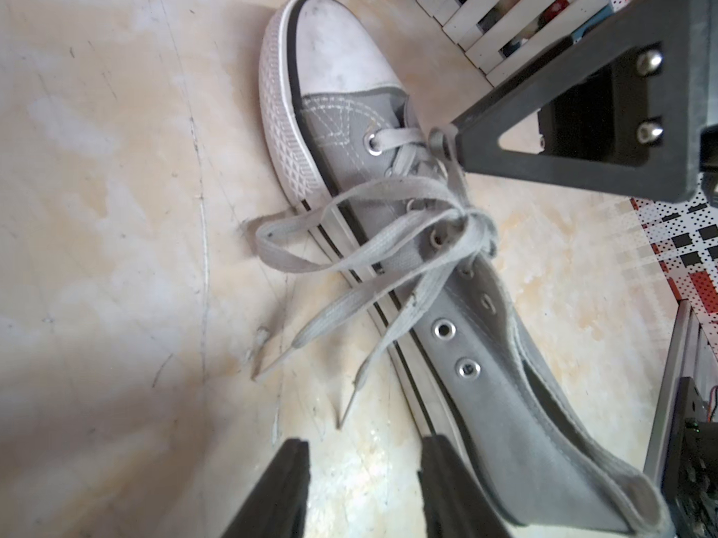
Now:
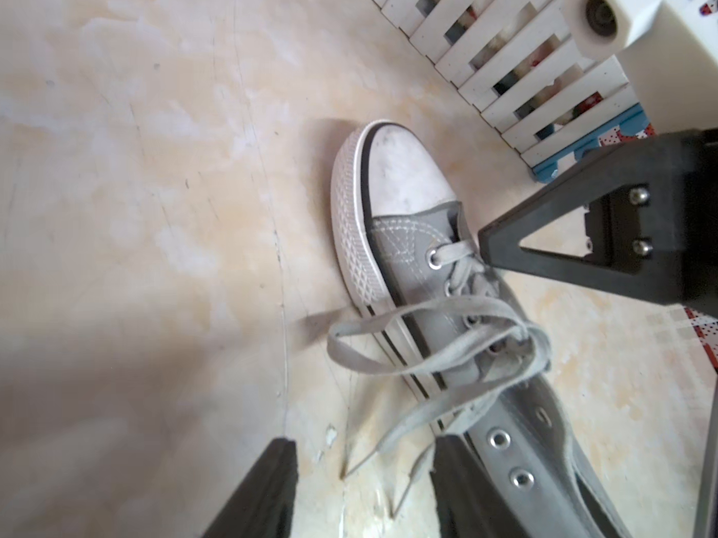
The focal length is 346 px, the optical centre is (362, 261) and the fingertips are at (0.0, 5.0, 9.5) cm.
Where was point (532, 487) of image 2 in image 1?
[478, 376]
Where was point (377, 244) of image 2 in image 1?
[308, 127]
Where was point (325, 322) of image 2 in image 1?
[254, 220]
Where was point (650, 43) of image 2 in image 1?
out of view
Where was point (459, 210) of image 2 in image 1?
[406, 101]
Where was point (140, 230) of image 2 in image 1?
[7, 96]
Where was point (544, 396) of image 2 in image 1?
[488, 281]
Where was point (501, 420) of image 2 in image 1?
[446, 310]
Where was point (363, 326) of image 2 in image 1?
[298, 223]
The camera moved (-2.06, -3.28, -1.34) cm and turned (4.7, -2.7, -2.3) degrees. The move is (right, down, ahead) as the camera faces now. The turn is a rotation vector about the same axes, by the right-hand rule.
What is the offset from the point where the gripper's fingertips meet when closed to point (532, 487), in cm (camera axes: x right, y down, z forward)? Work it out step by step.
Same point in image 1: (478, 376)
Lens distortion: small, but non-square pixels can throw off triangulation
Depth by eye: about 14.5 cm
Right of the camera: about 7.2 cm
Down from the camera: about 8.9 cm
From the fingertips = (right, down, depth) - fingertips = (7.2, 8.9, 14.5) - (0.0, 5.0, 9.5) = (7.2, 3.9, 5.0) cm
Between the fingers? no
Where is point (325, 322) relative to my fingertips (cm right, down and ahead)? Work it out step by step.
Same point in image 1: (254, 220)
Lens distortion: small, but non-square pixels can throw off triangulation
Depth by eye: about 16.3 cm
Right of the camera: about -1.7 cm
Down from the camera: about 2.7 cm
From the fingertips = (right, down, depth) - fingertips = (-1.7, 2.7, 16.3) - (0.0, 5.0, 9.5) = (-1.7, -2.3, 6.8) cm
Between the fingers? no
